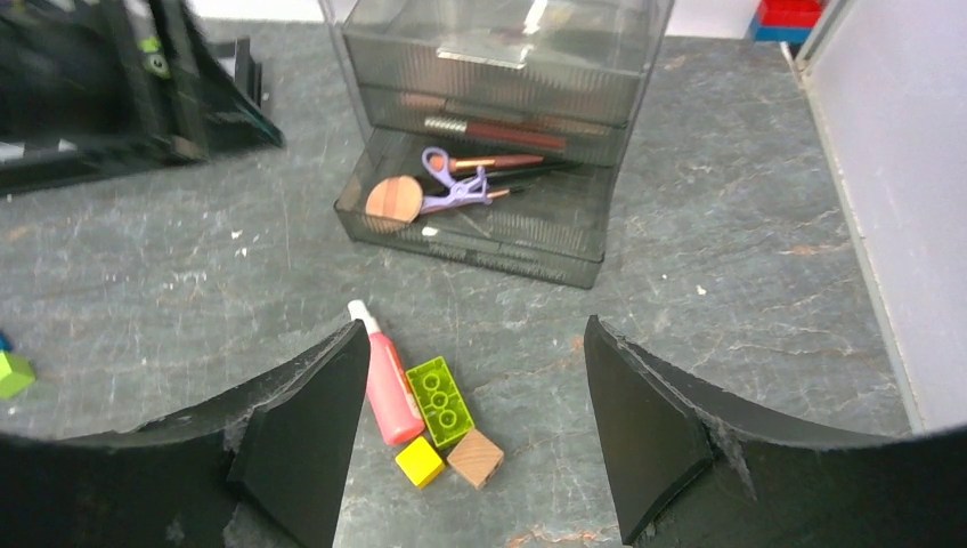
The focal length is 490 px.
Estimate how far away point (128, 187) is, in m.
0.527
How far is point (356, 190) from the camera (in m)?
0.480
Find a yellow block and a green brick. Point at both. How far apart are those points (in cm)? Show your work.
Yellow block: pixel (417, 459), depth ≈ 35.6 cm
Green brick: pixel (441, 404), depth ≈ 39.1 cm
Gap in the image plane ≈ 3.4 cm
Depth gap = 39.1 − 35.6 = 3.5 cm
Distance = √(gap in the image plane² + depth gap²) = √(3.4² + 3.5²) = 4.9 cm
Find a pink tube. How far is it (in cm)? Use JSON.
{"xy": [388, 387], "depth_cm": 37.7}
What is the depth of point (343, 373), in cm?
12.1
